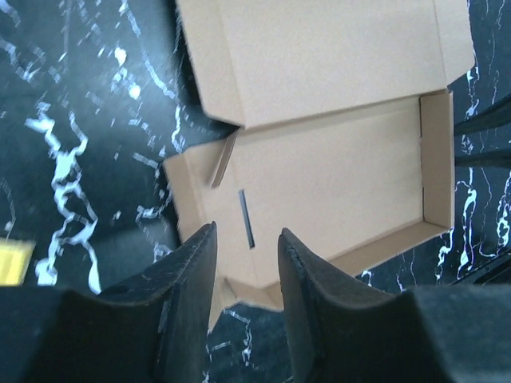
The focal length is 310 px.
**With x increasing rightward in the image, would sorting the list [the yellow block at pixel (14, 251), the narrow slit] by descending x leave it unchanged?**
No.

**Moving from the yellow block at pixel (14, 251) to the narrow slit, does the horizontal pixel coordinate increase?**
Yes.

